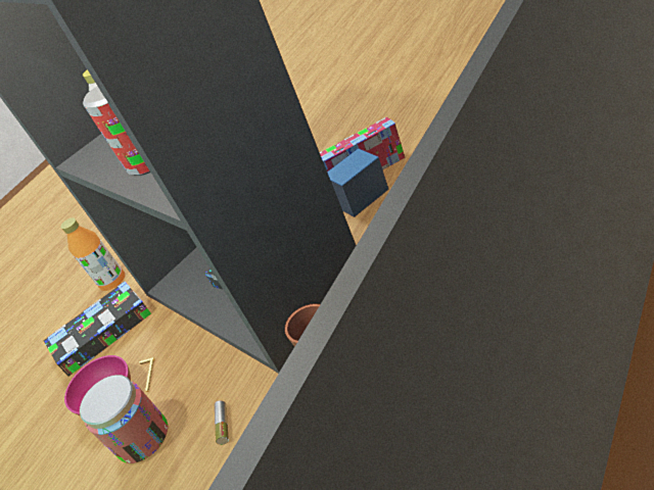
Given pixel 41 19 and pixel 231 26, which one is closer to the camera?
pixel 231 26

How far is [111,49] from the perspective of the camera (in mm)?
654

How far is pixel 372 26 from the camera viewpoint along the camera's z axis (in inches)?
70.48

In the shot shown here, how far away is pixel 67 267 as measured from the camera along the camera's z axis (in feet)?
4.549

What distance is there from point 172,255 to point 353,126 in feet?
1.648

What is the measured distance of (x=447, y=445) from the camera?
617mm

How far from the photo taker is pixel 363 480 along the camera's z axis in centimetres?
47.4

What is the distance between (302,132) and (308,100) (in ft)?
2.437

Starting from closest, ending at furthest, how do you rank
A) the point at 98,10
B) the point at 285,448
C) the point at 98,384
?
the point at 285,448 < the point at 98,10 < the point at 98,384

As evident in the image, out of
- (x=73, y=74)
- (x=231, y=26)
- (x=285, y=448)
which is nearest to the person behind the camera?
(x=285, y=448)

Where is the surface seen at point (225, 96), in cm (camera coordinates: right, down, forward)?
(-12.2, -17.8, 77.0)

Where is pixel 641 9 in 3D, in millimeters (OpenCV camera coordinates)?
(627, -470, 1285)

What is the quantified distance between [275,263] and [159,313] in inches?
14.55

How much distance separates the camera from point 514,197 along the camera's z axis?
71.0 cm

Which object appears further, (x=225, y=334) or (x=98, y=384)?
(x=225, y=334)

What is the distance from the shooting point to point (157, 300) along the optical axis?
1195 millimetres

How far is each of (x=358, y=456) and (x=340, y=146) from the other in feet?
2.770

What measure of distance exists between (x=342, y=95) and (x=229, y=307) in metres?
0.683

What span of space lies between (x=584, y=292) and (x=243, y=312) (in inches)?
23.64

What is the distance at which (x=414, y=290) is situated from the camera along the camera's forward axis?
0.513 meters

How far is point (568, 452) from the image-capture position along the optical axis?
45.54 inches

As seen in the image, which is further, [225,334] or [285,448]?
[225,334]

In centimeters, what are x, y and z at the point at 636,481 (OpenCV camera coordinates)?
(75.1, 57.5, 156.4)
